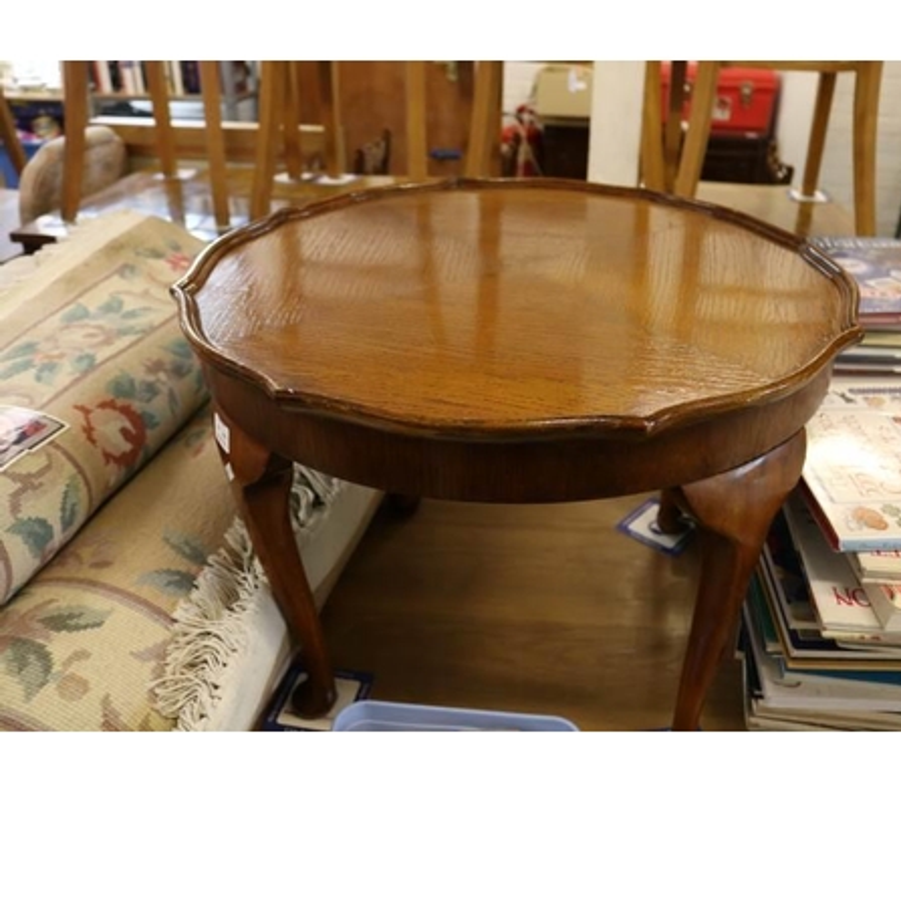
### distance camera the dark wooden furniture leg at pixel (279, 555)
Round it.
It's 4 feet away.

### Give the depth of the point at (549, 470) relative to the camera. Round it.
About 3 feet.

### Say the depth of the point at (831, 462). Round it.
It's 4 feet away.

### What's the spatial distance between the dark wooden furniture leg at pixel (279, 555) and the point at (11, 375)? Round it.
1 foot

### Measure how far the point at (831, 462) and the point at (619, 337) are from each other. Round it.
About 1 foot, straight-line.

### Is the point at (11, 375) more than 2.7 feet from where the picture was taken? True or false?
true

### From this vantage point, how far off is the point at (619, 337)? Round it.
Approximately 4 feet.

